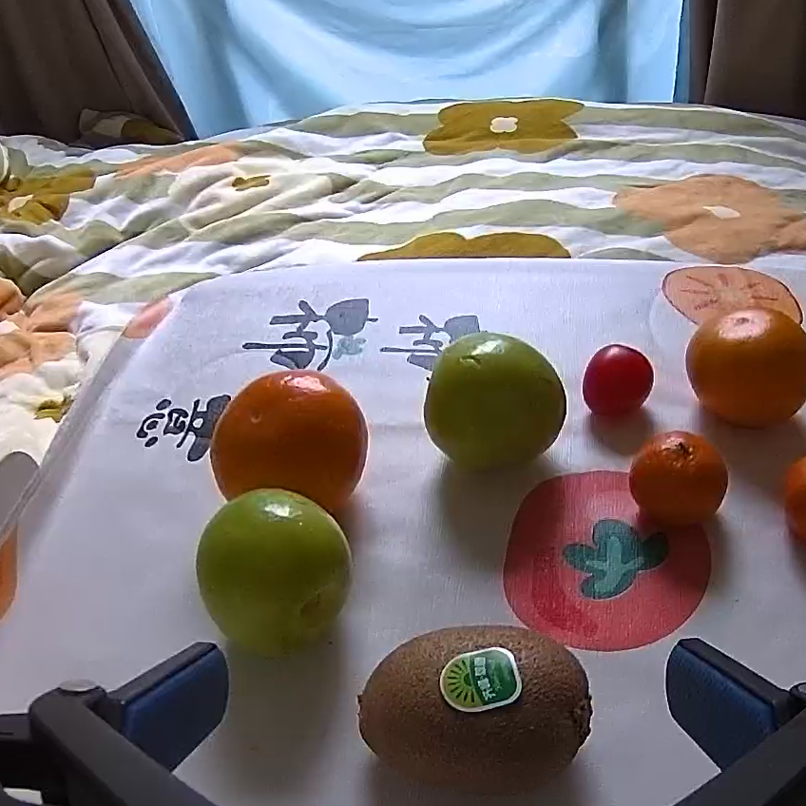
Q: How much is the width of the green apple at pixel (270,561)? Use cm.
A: ~5 centimeters
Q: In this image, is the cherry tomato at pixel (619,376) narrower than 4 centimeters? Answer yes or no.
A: yes
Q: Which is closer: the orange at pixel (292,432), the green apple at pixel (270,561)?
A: the green apple
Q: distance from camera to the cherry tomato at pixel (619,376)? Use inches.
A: ~12 inches
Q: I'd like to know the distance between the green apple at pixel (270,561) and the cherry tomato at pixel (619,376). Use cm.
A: ~17 centimeters
